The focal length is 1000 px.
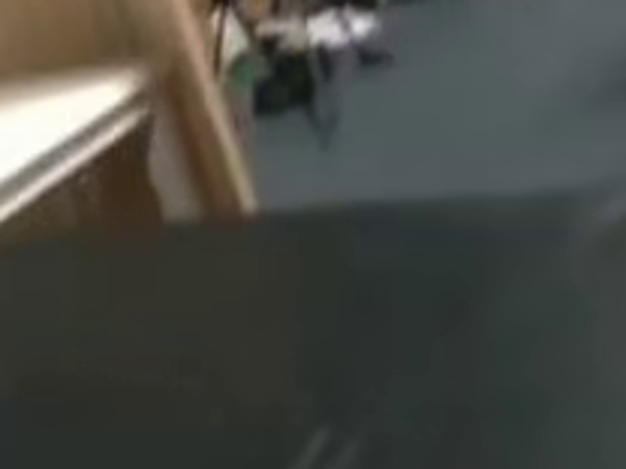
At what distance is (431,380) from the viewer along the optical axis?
0.436m

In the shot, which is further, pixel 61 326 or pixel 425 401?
pixel 61 326

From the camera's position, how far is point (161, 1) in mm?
1266

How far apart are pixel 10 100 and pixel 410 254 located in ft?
3.263

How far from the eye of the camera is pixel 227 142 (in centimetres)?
126.9

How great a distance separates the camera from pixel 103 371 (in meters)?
0.524

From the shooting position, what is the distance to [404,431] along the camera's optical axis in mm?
407

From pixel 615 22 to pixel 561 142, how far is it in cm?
116.3

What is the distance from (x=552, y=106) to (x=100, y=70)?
2120 millimetres

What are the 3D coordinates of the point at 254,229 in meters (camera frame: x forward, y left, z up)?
(0.645, 0.039, 0.003)

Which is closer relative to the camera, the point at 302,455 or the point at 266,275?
the point at 302,455

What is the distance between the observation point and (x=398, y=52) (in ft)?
14.334

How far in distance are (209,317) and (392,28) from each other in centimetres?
438.4

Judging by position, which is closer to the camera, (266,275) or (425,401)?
(425,401)

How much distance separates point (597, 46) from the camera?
144.43 inches

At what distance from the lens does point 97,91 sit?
1.280 metres

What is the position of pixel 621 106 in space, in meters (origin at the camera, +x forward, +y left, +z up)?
(3.051, -0.903, 0.375)

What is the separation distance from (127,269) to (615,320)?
322mm

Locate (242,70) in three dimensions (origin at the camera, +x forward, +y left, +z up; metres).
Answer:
(4.429, 0.323, 0.723)

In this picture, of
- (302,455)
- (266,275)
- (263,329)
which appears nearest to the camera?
(302,455)

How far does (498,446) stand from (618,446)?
4.3 centimetres

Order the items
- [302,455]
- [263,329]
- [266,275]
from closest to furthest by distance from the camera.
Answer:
[302,455] → [263,329] → [266,275]

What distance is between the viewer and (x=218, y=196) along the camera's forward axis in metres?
1.371
